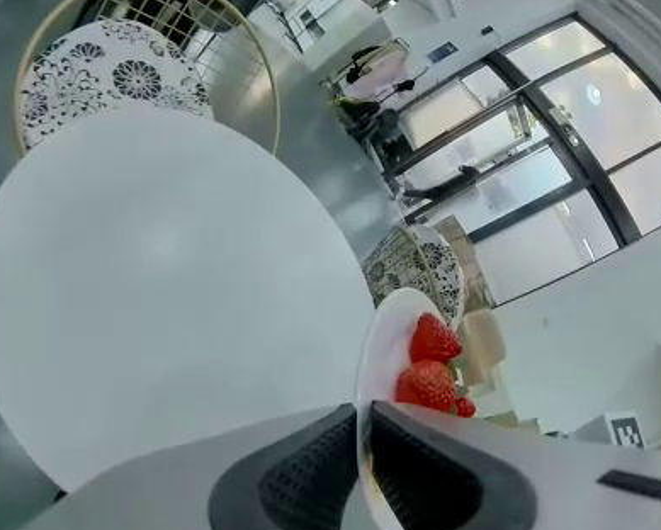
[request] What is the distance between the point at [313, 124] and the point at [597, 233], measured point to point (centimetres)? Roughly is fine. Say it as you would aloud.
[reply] Three hundred ninety-four centimetres.
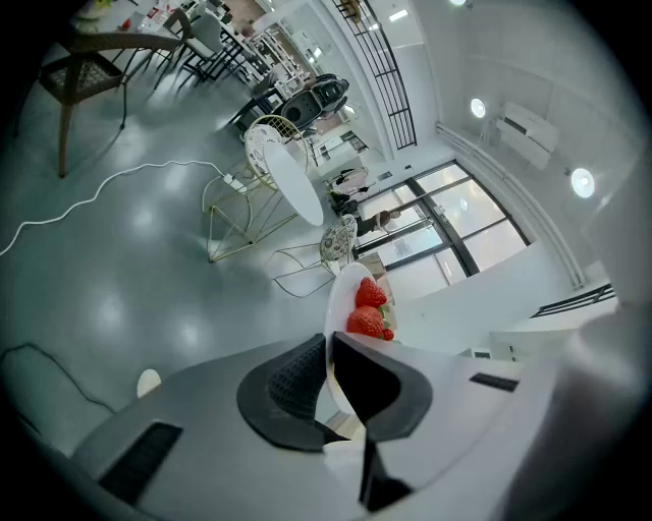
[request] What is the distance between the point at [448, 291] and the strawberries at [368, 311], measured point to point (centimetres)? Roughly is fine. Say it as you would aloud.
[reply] Three hundred eighty-one centimetres.
